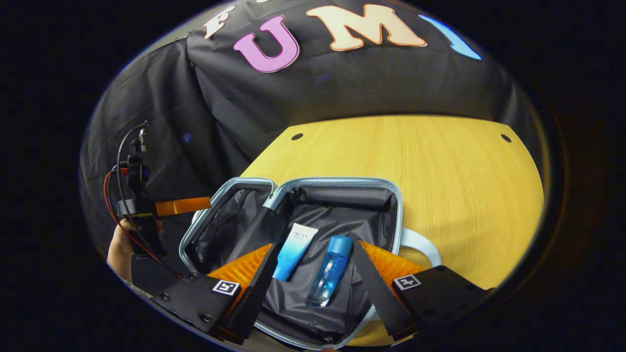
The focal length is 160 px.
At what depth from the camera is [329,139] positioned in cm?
56.9

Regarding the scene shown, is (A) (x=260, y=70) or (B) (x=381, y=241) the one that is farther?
(A) (x=260, y=70)

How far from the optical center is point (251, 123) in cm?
76.8

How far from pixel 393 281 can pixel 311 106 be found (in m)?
0.694

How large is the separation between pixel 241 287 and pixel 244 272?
22 mm

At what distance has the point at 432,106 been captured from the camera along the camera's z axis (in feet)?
1.368

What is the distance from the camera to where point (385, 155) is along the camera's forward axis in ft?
1.334

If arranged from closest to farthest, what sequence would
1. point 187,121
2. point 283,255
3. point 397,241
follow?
point 397,241, point 283,255, point 187,121

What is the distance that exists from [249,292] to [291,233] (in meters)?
0.251

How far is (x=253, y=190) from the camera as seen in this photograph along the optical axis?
433 mm

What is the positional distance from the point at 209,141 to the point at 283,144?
19.39 inches

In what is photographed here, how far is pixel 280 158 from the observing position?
0.593 m

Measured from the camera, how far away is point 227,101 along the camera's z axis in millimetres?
672

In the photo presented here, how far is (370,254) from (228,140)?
98.0cm

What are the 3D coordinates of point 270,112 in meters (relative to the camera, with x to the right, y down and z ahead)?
(-0.207, -0.378, 0.683)

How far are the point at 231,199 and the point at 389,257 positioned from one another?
47.0cm

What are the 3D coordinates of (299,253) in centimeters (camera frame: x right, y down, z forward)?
(-2.7, 15.7, 26.8)

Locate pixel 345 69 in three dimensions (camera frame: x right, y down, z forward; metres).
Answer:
(0.118, -0.456, 0.427)

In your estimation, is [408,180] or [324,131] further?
[324,131]

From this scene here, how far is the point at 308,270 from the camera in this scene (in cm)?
24.3

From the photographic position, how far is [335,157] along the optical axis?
0.480 meters

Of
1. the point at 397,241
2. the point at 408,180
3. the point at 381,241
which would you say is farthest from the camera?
the point at 408,180

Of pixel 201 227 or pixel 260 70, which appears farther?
pixel 260 70
